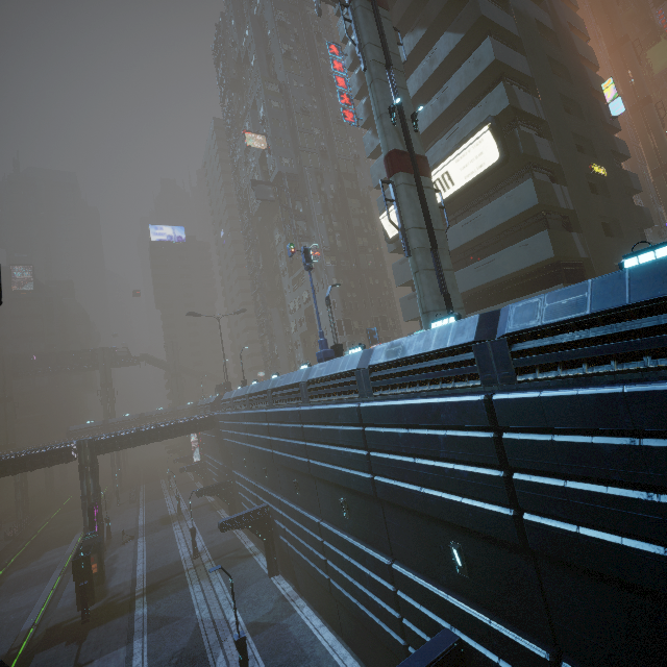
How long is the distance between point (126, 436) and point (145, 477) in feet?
159

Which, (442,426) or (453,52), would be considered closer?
(442,426)

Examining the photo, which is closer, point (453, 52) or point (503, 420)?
point (503, 420)

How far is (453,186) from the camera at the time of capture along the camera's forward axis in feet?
71.5

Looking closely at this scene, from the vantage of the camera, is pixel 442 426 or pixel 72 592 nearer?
pixel 442 426

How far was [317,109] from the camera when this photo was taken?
2009 inches

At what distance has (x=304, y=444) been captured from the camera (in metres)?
18.4

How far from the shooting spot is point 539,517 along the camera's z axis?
7.62 m

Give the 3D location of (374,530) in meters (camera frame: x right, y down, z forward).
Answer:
(1.68, 8.08, 13.65)

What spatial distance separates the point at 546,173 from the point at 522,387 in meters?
18.1

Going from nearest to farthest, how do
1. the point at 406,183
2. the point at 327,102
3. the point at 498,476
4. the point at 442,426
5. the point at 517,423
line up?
the point at 517,423 < the point at 498,476 < the point at 442,426 < the point at 406,183 < the point at 327,102

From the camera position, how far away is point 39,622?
85.5ft

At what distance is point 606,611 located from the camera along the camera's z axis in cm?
677

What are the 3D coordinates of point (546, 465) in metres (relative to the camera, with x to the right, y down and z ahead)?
(4.66, 2.88, 7.30)

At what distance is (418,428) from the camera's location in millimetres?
10844

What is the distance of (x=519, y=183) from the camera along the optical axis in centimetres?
1984

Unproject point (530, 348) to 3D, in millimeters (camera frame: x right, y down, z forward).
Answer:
(4756, 364, 8031)

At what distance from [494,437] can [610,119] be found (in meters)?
32.4

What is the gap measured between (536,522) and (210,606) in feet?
78.4

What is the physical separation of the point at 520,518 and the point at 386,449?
4.83 metres

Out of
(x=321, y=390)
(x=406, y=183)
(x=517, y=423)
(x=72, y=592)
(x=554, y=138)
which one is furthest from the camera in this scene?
(x=72, y=592)

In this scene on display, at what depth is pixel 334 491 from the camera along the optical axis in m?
16.4

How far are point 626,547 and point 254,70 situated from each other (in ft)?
222
